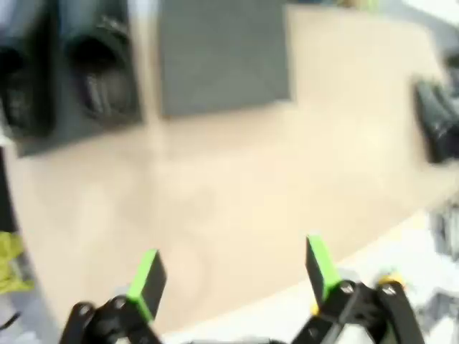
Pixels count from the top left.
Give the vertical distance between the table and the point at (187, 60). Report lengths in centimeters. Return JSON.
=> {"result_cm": 7.9}
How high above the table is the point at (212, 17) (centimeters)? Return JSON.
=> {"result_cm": 9.6}
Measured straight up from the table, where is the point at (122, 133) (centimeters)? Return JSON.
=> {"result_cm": 0.0}
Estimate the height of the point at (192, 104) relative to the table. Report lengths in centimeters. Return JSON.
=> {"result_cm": 6.4}
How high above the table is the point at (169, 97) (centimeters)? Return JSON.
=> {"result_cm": 6.7}
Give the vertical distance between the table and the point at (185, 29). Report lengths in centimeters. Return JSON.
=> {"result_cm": 9.1}
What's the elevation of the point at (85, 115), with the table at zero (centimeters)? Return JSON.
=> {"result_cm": 7.0}
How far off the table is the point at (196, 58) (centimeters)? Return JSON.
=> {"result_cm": 7.9}
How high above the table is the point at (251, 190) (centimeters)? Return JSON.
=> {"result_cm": 0.0}
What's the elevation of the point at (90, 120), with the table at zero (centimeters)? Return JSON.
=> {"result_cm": 6.6}
